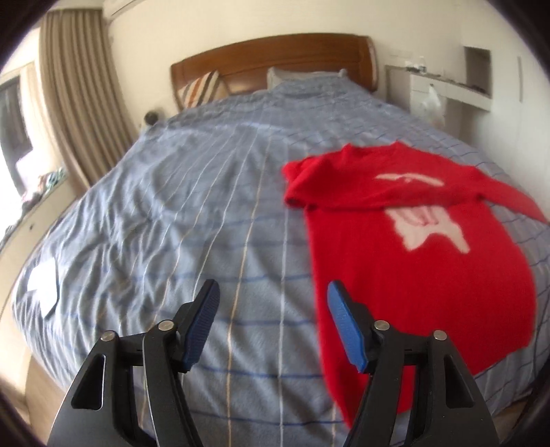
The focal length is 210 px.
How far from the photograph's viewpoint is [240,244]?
26.3 cm

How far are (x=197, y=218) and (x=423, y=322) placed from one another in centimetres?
32.2

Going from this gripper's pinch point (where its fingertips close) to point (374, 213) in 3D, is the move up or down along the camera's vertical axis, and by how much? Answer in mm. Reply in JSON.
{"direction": "up", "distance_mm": 53}

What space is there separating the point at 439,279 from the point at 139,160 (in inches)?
36.07

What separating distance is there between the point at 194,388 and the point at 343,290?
0.16 m

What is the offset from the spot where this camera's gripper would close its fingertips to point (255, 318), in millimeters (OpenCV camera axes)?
(-15, 49, 53)

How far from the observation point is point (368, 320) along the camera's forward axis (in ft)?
0.25

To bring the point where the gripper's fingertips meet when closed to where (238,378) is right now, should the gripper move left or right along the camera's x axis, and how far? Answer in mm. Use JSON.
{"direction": "left", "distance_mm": 28}

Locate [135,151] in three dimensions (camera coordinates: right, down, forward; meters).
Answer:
(-0.650, -0.362, 0.813)

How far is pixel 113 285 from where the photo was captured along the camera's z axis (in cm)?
23.2

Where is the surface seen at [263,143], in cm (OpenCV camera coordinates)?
(-2.5, -22.8, 54.2)

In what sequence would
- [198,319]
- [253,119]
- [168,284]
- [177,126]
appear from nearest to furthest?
1. [198,319]
2. [168,284]
3. [253,119]
4. [177,126]

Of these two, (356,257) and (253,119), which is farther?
(253,119)

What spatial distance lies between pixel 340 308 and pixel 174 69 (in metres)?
2.08

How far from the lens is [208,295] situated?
9.8cm

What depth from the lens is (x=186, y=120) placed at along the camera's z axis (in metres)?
0.99

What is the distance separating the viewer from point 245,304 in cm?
19.7

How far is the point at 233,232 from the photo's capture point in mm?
281

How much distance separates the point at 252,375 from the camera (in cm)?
14.4

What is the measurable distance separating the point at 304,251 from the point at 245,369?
140mm

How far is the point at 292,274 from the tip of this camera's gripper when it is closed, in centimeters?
8.8

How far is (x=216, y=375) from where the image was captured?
0.15 metres

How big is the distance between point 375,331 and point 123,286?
299 mm

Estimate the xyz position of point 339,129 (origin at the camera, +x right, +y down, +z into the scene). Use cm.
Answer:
(19.5, -28.4, 55.0)

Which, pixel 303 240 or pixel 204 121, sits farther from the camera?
pixel 204 121

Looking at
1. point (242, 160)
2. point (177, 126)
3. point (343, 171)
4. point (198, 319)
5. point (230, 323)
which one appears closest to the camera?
point (198, 319)

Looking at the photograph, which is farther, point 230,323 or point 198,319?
point 230,323
